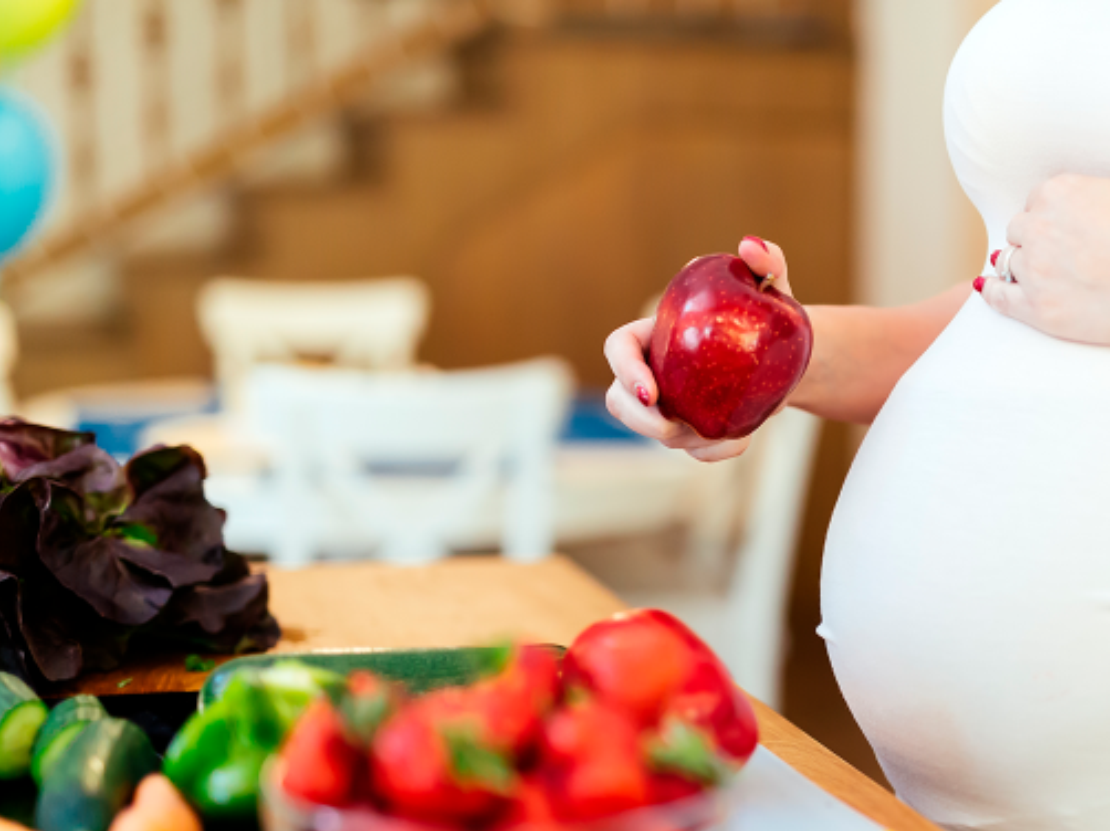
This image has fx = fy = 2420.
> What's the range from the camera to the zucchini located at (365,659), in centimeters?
The zucchini located at (365,659) has a depth from the camera of 128.5 centimetres.
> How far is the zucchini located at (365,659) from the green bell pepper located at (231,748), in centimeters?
A string stretched from the zucchini located at (365,659) to the green bell pepper located at (231,748) would measure 24.3 centimetres.
